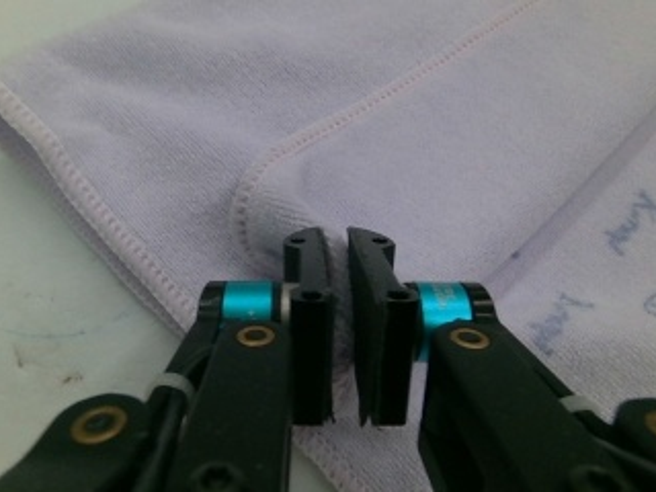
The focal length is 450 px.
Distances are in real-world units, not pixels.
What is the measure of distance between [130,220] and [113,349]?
0.038 meters

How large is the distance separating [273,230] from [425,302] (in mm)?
40

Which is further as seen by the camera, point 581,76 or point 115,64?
point 581,76

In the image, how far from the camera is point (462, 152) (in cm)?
15.1

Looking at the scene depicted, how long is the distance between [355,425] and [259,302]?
0.110 ft

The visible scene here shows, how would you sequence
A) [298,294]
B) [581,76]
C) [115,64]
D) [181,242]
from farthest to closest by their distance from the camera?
[581,76]
[115,64]
[181,242]
[298,294]

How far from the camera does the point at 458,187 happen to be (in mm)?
141

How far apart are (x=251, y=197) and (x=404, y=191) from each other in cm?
5.0

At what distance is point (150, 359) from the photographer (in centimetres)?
11.3

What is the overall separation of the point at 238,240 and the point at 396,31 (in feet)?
0.376

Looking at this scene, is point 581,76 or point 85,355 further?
point 581,76

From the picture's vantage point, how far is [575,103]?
175 millimetres

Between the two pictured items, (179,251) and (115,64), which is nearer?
(179,251)

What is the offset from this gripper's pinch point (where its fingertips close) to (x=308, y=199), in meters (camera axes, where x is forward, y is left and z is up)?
(0.001, 0.005, 0.019)

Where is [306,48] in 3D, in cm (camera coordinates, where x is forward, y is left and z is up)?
(15.2, 0.8, 6.8)

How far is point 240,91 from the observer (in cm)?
13.4

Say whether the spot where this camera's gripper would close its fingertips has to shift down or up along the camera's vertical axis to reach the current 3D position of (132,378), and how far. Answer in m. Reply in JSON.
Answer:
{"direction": "down", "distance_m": 0.027}

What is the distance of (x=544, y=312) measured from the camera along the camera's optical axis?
0.384 feet

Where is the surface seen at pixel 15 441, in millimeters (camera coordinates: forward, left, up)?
(101, 76, -48)

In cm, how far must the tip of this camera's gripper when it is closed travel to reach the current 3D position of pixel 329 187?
2.5

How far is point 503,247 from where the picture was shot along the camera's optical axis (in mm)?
129

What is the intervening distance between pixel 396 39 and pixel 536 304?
0.361ft

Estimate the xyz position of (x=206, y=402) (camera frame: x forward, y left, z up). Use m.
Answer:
(0.055, 0.015, -0.020)

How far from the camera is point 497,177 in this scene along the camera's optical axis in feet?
0.481

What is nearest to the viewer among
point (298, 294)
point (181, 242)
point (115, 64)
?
point (298, 294)

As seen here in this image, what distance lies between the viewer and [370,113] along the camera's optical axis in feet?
0.487

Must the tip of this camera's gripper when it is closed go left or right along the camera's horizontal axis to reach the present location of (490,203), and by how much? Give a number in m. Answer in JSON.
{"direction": "right", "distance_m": 0.049}
